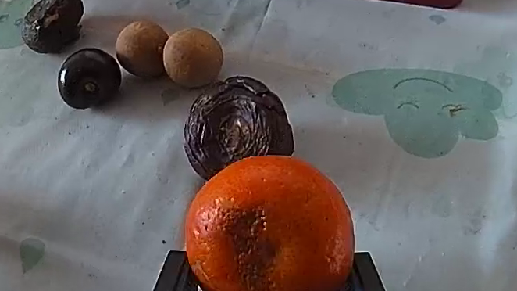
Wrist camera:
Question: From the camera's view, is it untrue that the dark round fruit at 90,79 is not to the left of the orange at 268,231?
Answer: yes

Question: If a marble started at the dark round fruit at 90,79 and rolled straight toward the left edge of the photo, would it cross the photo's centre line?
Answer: no

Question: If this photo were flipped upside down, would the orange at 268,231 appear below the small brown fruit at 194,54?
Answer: no

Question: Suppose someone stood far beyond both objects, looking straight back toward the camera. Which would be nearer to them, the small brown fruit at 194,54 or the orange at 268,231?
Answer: the small brown fruit

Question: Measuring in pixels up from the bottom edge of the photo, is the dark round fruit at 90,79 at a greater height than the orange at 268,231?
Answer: yes

